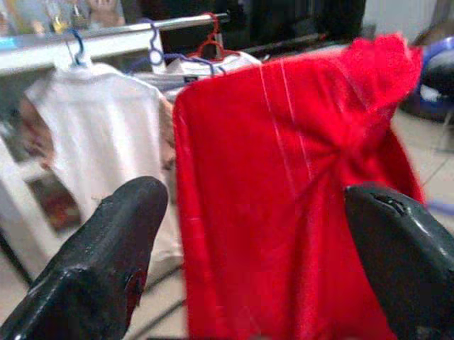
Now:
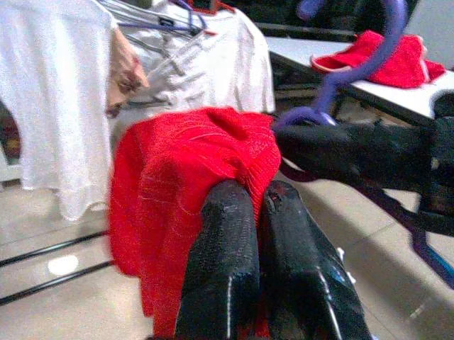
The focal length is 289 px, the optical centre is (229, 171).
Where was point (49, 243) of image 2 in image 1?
hidden
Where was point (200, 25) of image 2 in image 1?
[220, 73]
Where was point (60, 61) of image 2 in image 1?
[116, 137]
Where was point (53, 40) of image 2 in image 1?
[108, 121]
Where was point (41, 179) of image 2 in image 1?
hidden
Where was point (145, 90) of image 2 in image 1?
hidden
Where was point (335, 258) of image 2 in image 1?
on the gripper
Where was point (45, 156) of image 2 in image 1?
hidden
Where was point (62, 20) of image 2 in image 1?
[115, 103]
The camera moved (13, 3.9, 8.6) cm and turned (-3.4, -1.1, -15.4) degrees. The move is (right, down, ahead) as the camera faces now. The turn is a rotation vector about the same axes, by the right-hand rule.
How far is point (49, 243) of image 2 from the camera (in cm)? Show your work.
Match in image 1: hidden, so can't triangulate
Depth by eye ≈ 96.5 cm
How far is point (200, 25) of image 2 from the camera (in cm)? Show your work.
Match in image 1: (220, 73)
Lens distortion: small
With the camera's turn undone = (220, 73) rotated by (3.4, 1.1, 15.4) degrees = (255, 56)
Disparity in x = 255 − 200 = 55 px
Pixels from centre = 255 − 229 = 26 px
Depth = (focal length × move right − pixels from centre × move ahead) ÷ disparity = (289 × 13 − 26 × 8.6) ÷ 55 = (3757 − 223.6) ÷ 55 = 3533.4 ÷ 55 = 64.2 cm
